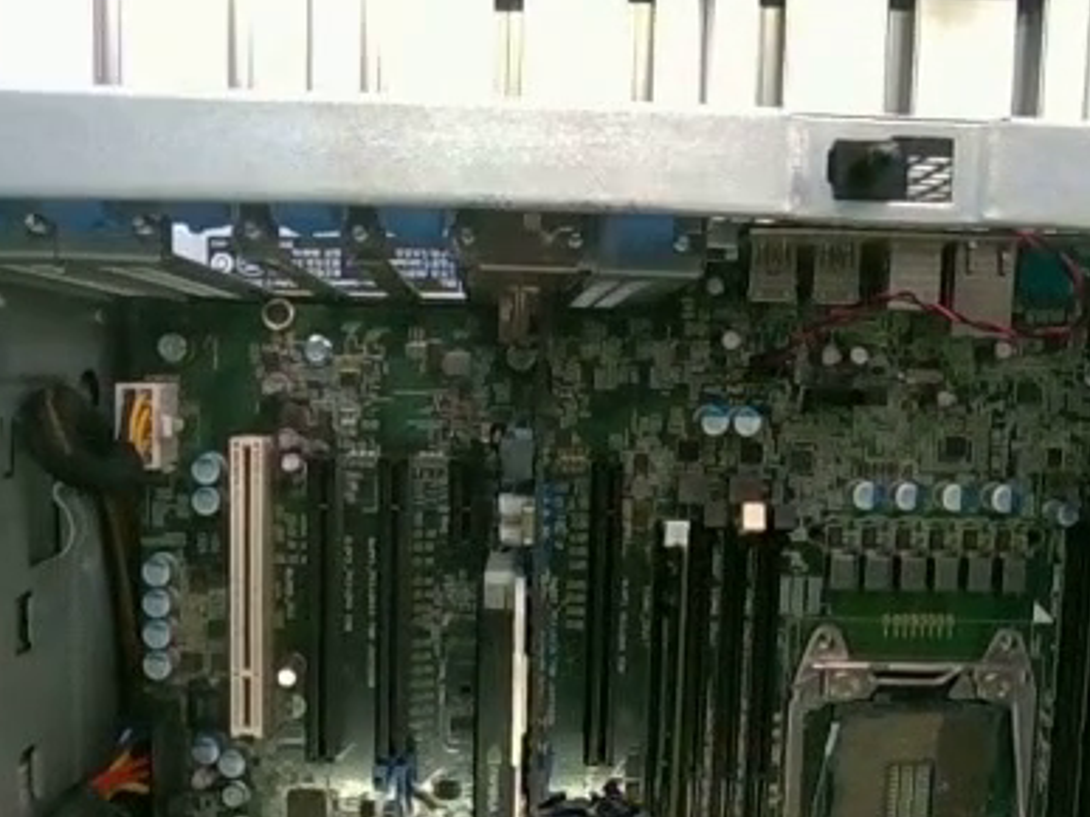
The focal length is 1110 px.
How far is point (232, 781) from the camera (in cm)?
33.1
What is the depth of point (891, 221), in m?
0.176
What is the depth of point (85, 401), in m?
0.280
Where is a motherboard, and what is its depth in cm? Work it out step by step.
Position in the image: (615, 612)
Edge pixels: (145, 608), (1066, 592)
Size in pixels = √((1066 - 145)² + (608 - 592)²) = 921 px
Physical size ≈ 27.3 cm
Distance = focal length · physical size / size in pixels = 1110 · 27.3 / 921 = 32.9 cm
